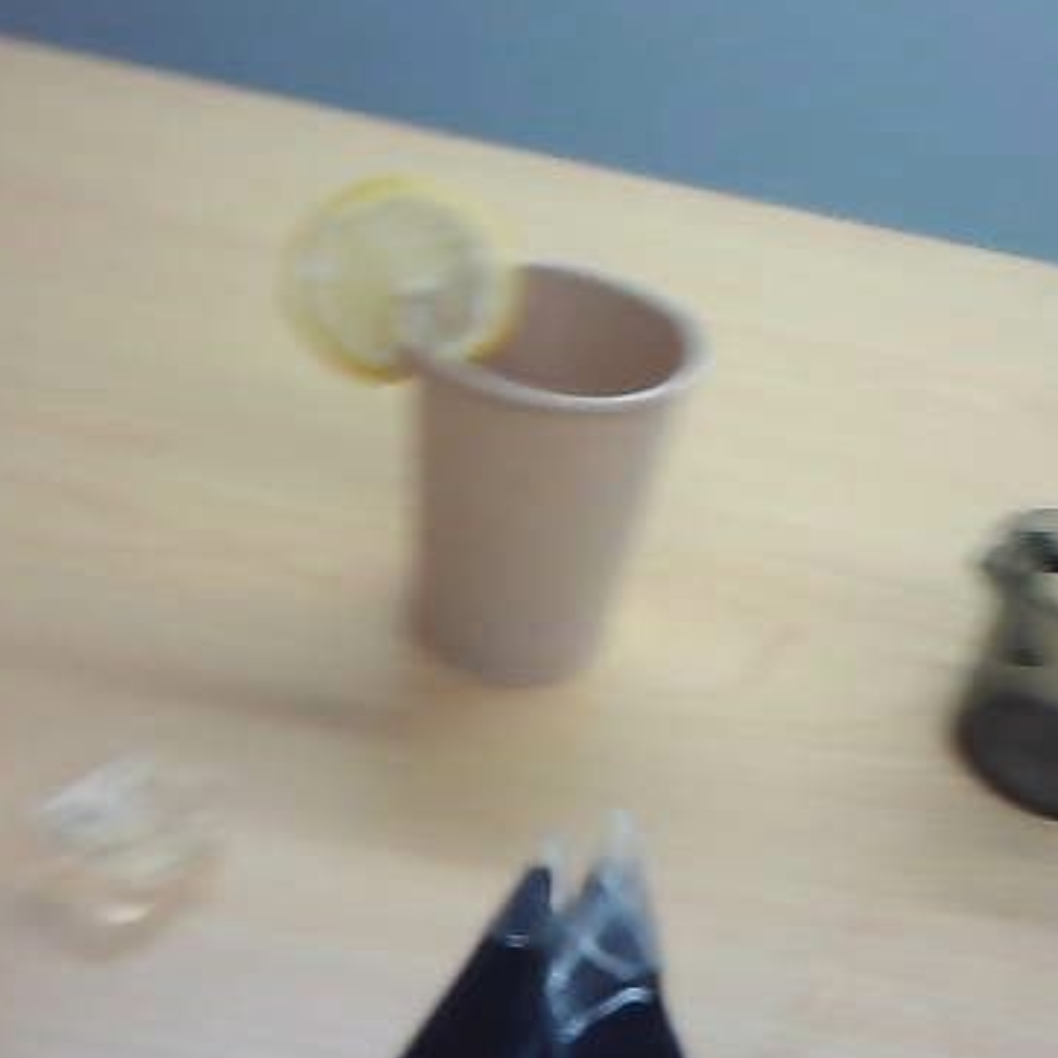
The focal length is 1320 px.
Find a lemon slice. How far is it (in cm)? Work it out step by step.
Pixel: (396, 279)
Endpoints: (286, 313), (494, 243)
Apparent size = √((494 - 286)² + (313 - 243)²) = 219 px
Actual size ≈ 5.2 cm
Depth = focal length · actual size / apparent size = 1320 · 5.2 / 219 = 31.3 cm
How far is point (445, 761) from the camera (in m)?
0.32
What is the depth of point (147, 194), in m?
0.56
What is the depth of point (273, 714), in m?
0.32
